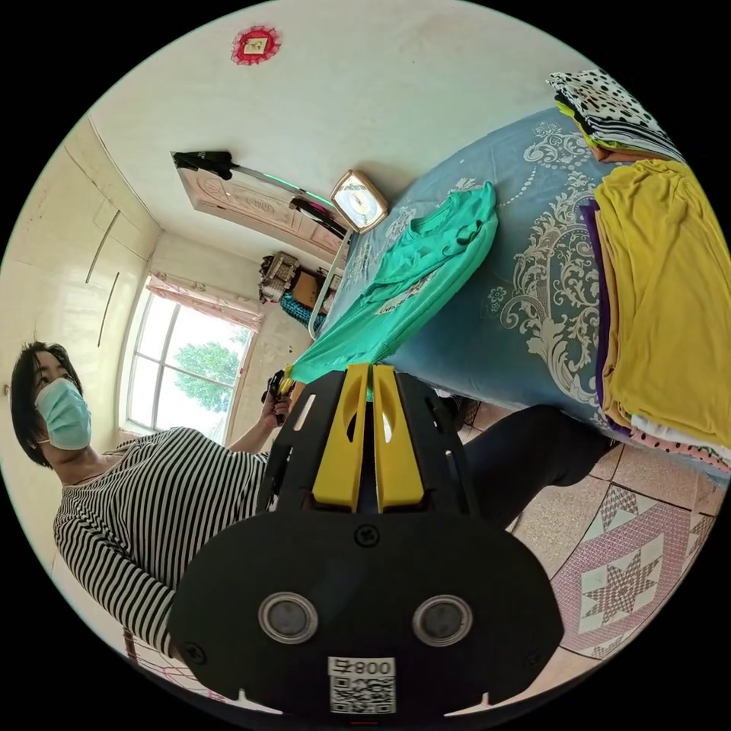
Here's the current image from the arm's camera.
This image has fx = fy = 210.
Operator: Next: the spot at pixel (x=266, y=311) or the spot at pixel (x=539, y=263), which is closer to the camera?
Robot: The spot at pixel (x=539, y=263).
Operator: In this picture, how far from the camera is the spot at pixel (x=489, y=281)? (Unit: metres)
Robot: Approximately 0.54m.
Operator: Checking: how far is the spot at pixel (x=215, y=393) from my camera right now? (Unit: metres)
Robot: Approximately 4.19m.
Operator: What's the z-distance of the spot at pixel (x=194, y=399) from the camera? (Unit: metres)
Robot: Approximately 3.99m.
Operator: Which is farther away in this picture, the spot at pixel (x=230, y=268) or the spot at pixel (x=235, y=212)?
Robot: The spot at pixel (x=230, y=268).
